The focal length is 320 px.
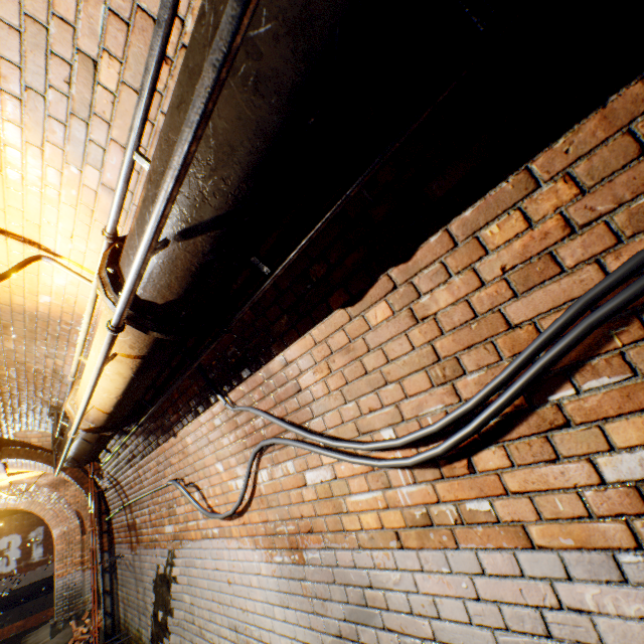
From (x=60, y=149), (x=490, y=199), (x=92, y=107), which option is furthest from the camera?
(x=60, y=149)

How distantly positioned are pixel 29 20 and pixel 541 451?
262 cm

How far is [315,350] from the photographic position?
1.90m

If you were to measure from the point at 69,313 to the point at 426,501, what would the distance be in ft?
10.7

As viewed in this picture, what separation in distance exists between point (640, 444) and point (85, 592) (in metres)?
15.5

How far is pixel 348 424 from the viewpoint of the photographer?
1807 millimetres

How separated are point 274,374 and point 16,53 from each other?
2001mm

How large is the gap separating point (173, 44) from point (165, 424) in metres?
3.48

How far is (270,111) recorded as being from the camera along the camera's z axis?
78 cm

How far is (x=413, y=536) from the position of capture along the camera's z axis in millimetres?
1538

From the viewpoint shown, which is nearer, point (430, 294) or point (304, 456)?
point (430, 294)

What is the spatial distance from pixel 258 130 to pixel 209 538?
376 cm

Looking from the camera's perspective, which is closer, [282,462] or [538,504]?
[538,504]

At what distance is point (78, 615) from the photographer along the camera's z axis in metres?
10.1

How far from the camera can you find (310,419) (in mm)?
2035

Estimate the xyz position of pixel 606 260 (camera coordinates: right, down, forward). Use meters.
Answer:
(0.87, -0.19, 0.99)

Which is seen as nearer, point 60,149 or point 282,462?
point 60,149

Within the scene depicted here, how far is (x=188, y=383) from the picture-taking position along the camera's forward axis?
2.98 m

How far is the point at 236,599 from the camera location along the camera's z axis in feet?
9.32

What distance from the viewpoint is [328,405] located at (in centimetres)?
191

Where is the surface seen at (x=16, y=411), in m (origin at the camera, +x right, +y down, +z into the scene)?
(-4.80, 1.40, 5.06)

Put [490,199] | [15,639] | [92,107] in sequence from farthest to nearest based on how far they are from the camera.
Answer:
[15,639] → [92,107] → [490,199]

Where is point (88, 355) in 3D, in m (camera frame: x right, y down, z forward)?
(-2.52, 0.36, 3.46)
